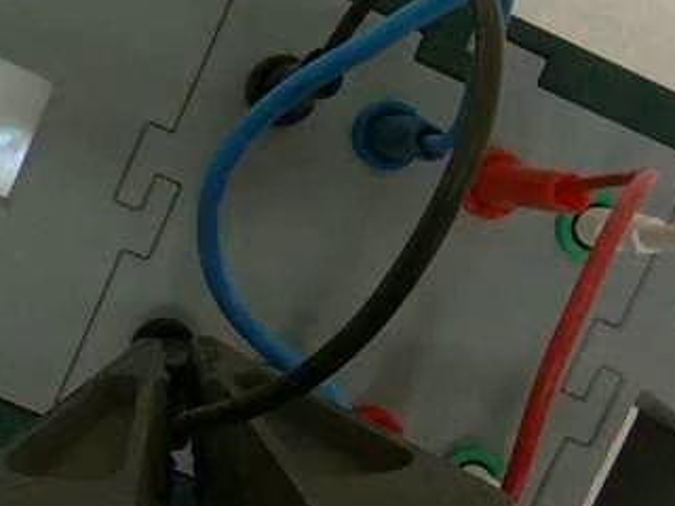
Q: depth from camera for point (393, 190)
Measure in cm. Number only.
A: 18.2
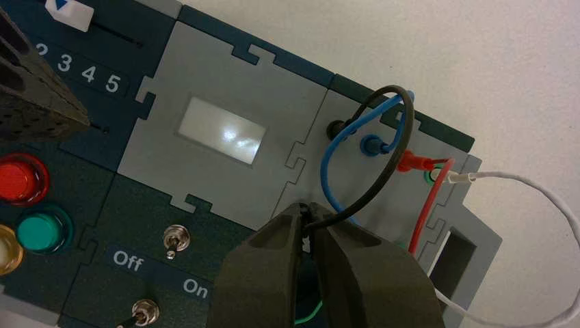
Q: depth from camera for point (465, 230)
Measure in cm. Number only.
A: 18.6
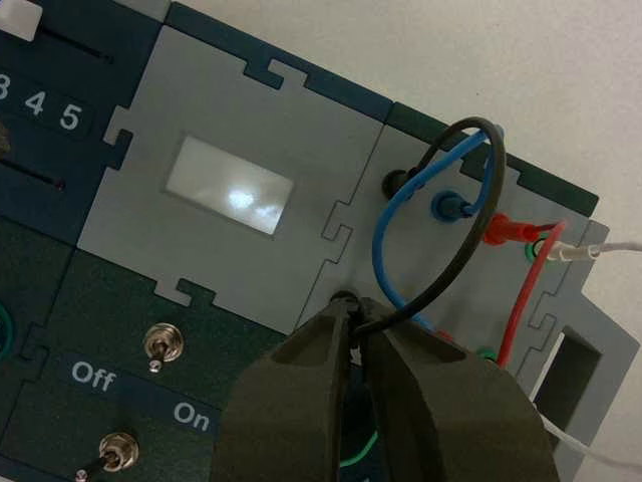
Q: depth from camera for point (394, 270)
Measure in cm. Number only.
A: 18.1
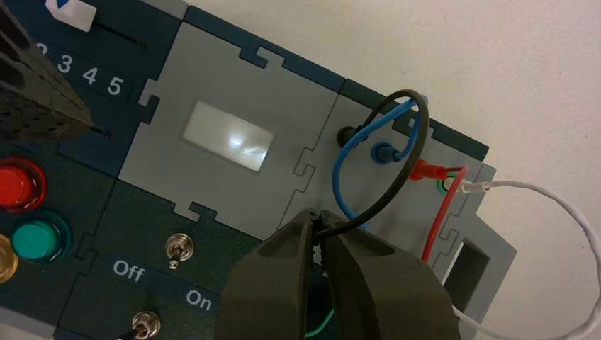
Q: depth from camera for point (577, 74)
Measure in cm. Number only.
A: 27.0
